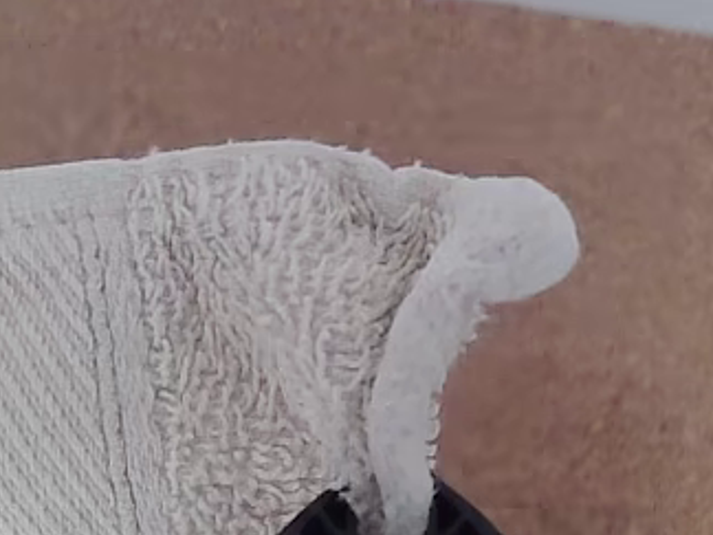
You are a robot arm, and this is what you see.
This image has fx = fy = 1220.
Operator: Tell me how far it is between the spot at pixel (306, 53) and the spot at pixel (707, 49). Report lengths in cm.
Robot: 8.6
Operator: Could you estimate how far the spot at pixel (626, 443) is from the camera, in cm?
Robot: 22.0
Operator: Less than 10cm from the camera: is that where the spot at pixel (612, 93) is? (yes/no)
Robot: No.
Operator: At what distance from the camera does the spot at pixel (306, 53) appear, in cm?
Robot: 25.4
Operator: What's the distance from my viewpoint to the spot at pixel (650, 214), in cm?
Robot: 23.6
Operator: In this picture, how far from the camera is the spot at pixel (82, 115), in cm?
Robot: 25.2
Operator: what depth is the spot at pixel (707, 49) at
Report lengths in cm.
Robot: 25.0
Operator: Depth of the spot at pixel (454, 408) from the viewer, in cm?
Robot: 22.4
